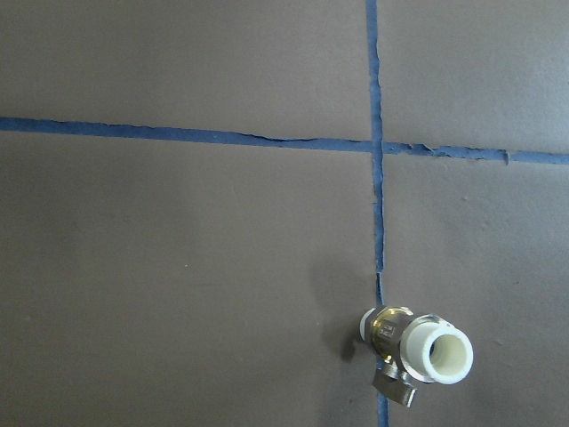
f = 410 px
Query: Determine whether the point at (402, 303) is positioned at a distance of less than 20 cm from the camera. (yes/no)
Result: No
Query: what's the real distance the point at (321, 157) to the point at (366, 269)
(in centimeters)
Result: 10.0
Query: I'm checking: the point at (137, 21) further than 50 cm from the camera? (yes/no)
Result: No
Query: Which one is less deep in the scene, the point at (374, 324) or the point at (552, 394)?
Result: point at (374, 324)
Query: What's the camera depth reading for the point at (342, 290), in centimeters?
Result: 33.2
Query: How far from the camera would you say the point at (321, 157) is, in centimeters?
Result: 34.0
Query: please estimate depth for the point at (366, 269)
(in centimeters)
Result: 33.8
